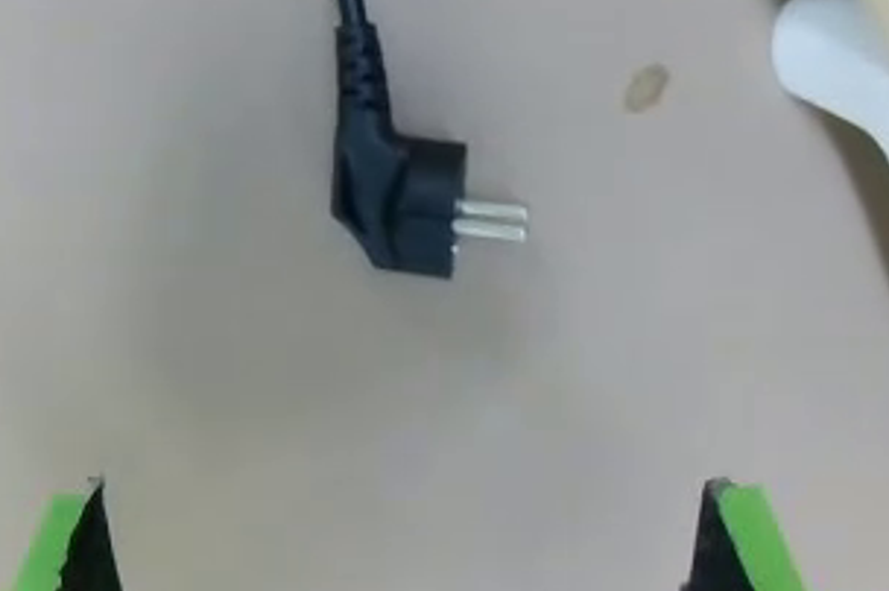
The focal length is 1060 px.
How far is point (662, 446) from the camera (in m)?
0.31
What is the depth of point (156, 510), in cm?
29.3
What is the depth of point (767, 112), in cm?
30.6
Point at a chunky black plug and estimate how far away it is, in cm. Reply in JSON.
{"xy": [396, 197], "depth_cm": 26.7}
